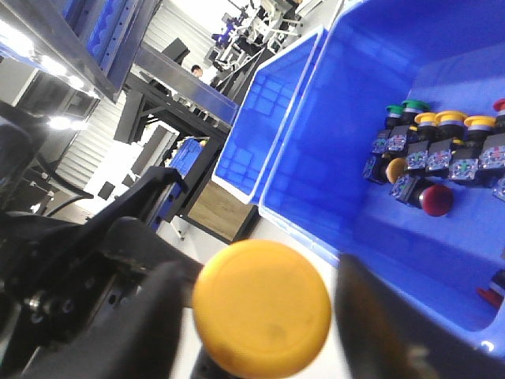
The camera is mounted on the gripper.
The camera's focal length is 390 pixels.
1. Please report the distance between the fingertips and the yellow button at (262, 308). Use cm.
1.9 centimetres
